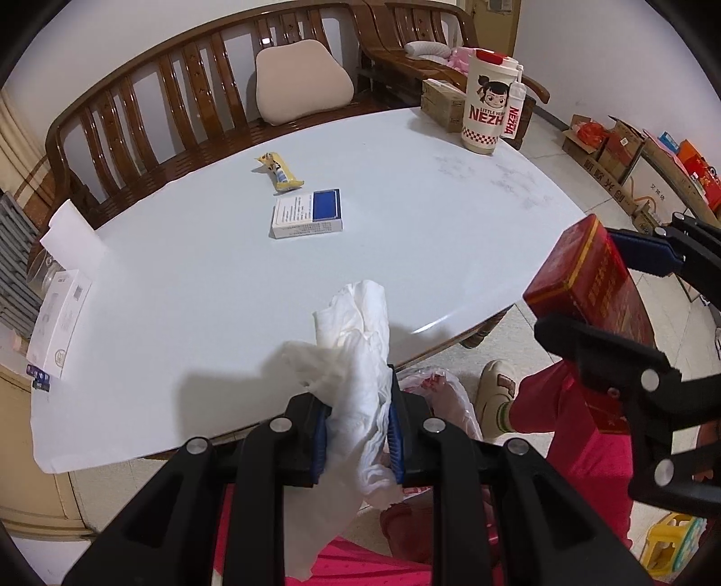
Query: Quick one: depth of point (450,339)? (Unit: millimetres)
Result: approx. 266 millimetres
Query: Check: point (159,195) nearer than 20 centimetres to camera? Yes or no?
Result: no
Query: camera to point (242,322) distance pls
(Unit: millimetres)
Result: approx. 275 millimetres
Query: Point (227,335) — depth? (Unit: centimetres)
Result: approx. 26.9 centimetres
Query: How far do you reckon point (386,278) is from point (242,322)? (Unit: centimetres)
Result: approx. 16.1 centimetres
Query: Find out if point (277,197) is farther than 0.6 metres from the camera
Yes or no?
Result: no
